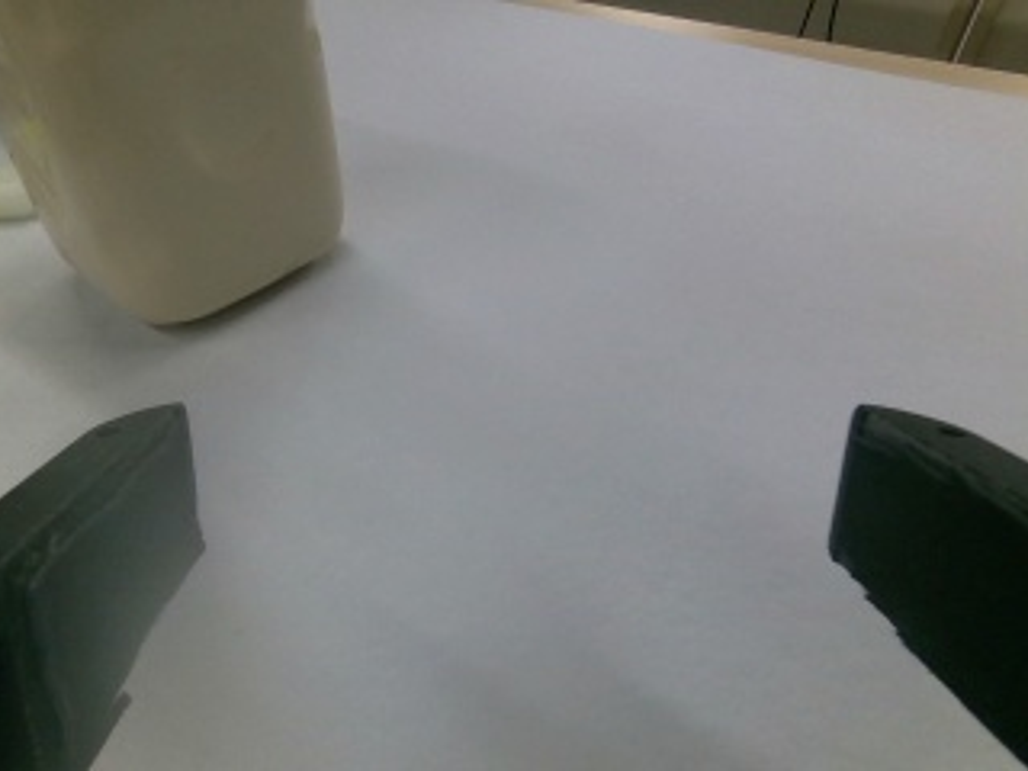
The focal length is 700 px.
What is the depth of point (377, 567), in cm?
15.2
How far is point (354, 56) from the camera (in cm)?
39.4
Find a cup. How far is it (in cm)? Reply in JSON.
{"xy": [159, 104], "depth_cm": 16.9}
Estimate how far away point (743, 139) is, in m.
0.30
